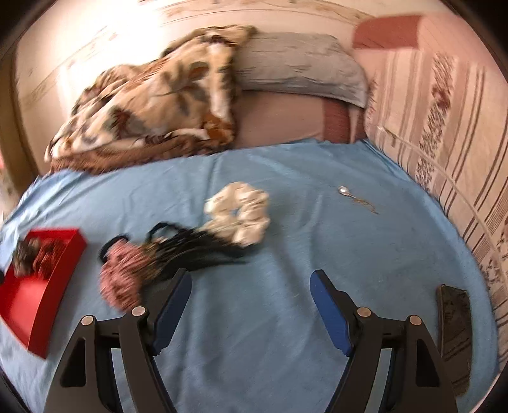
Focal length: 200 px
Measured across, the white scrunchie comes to 8.5 cm.
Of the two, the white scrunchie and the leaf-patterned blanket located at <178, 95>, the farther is the leaf-patterned blanket.
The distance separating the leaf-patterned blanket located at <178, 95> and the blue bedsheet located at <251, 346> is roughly 50.5 cm.
